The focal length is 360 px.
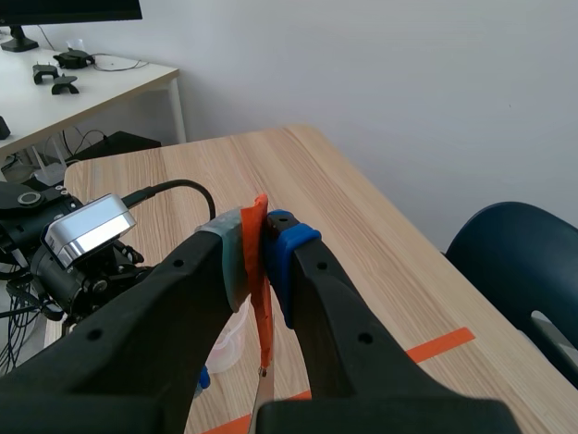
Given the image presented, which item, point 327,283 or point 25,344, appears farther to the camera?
point 25,344

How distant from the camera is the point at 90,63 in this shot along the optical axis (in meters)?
1.287

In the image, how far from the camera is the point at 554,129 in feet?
2.794

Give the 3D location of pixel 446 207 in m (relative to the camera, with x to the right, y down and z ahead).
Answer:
(0.492, -0.029, 1.121)

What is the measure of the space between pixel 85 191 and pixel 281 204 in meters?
0.399

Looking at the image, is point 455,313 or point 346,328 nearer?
point 346,328

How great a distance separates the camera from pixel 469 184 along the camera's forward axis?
104.0 cm

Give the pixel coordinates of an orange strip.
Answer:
(262,272)

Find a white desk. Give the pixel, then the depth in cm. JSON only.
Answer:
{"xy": [85, 82], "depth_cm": 116.2}

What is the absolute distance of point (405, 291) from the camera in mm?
546

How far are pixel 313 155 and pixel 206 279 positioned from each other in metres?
0.783

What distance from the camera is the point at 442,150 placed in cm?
102.3

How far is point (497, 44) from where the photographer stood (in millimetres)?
821

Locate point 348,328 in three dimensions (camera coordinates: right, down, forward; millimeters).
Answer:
(11, 21, 67)

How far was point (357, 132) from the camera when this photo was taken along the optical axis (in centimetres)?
112.5

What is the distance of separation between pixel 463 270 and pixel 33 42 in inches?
66.20

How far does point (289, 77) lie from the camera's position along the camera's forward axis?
1.122m

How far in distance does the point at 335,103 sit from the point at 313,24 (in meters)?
0.228

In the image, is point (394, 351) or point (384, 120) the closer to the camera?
point (394, 351)
